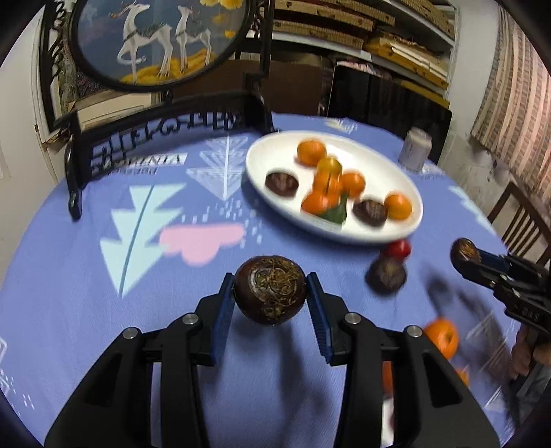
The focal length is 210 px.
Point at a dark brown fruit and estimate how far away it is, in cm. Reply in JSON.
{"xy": [270, 290], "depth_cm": 10.2}
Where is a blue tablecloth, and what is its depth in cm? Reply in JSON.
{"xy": [103, 303], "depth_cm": 13.5}
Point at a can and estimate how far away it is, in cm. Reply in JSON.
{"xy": [415, 150], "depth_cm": 36.1}
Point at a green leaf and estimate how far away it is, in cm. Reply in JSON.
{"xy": [336, 214], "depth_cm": 19.1}
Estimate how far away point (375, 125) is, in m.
0.995
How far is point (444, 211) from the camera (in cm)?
29.7
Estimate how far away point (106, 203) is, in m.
0.222
